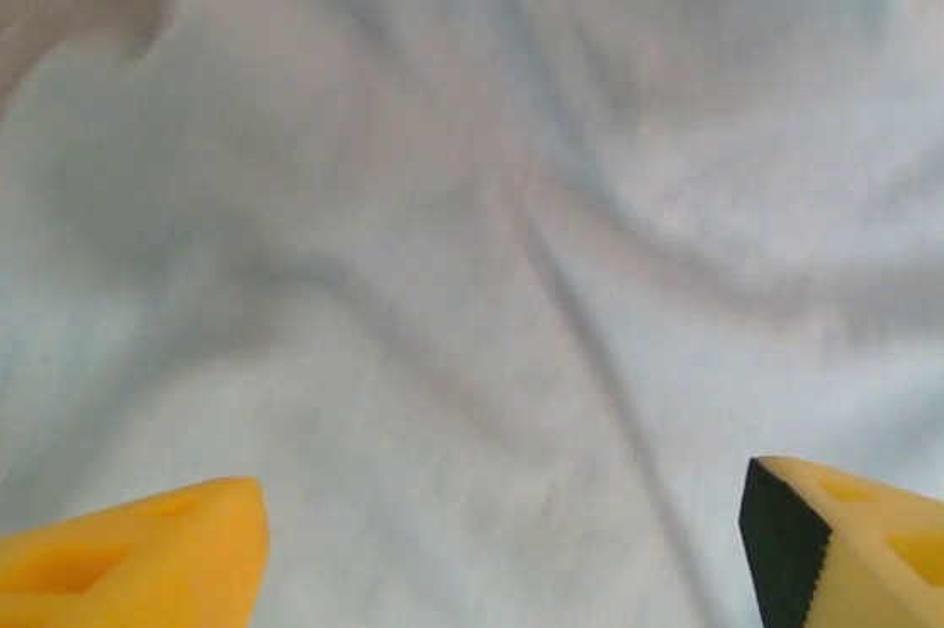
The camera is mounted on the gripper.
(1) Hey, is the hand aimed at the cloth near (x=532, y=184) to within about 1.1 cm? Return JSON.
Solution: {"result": false}
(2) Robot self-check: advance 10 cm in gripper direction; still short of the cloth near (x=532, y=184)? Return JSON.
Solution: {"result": false}
